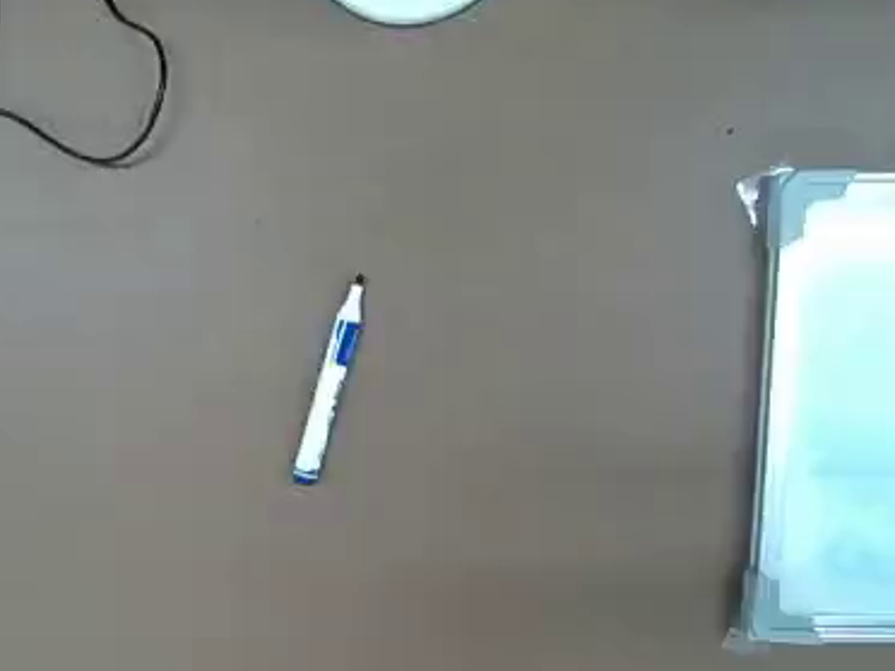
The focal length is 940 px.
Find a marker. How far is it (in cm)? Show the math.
Position in the image: (347, 323)
Opposite edges: (303, 481), (361, 275)
Span in pixels = √((361 - 303)² + (481 - 275)²) = 214 px
Actual span ≈ 13.6 cm
Depth = focal length · actual span / span in pixels = 940 · 13.6 / 214 = 59.7 cm
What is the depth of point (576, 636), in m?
0.614
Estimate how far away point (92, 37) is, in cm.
58.4
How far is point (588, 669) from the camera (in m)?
0.617
